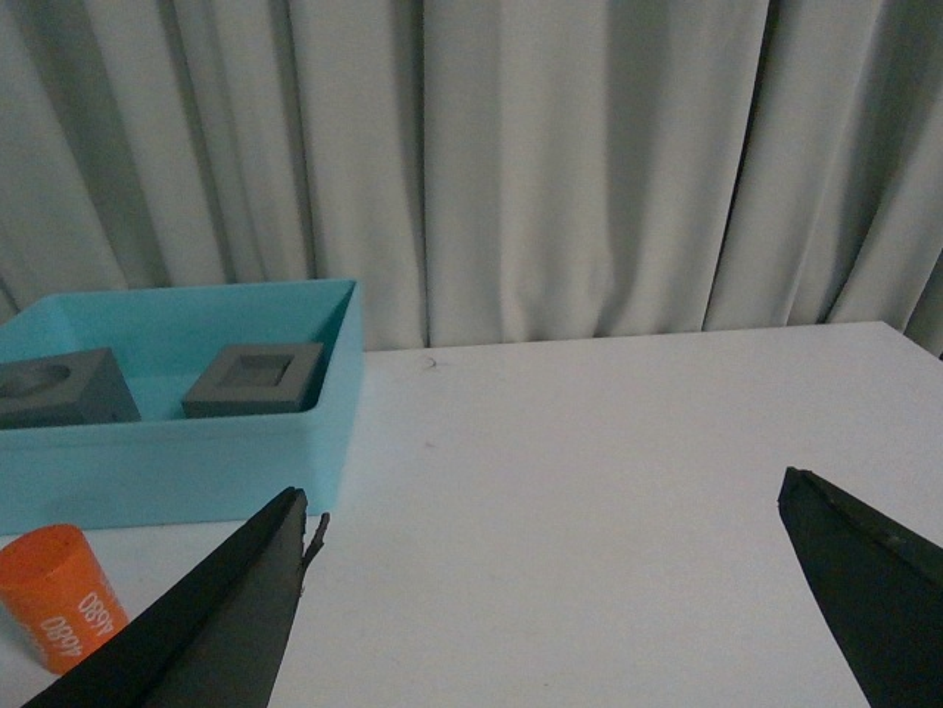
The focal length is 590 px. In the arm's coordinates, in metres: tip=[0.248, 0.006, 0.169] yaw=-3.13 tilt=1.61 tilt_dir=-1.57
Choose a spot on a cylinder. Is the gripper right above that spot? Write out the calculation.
Cylinder: pixel (58, 602)
Where the gripper would land: below the image
Offset right in the image: about -0.244 m
Offset up in the image: about 0.147 m
Image right, in the arm's axes = (cos(yaw), sin(yaw)) = (cos(-3.13), sin(-3.13)) = (-1.000, -0.012)
Image up, in the arm's axes = (-sin(yaw), cos(yaw)) = (0.012, -1.000)
Move = offset right * image right + offset up * image up = -0.244 * (-1.000, -0.012) + 0.147 * (0.012, -1.000) = (0.246, -0.144) m
Goal = tip + move = (0.248, 0.006) + (0.246, -0.144) = (0.494, -0.138) m
Length of the move = sqrt(0.246^2 + (-0.144)^2) = 0.285 m
Lined up (within 0.02 m)? 0.285 >= 0.02, so no
